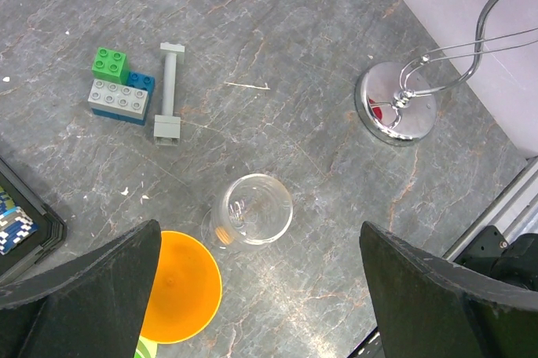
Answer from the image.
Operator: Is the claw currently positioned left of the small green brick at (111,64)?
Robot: No.
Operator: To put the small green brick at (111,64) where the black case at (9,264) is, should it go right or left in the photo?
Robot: left
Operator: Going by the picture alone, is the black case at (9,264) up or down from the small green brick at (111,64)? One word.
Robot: down
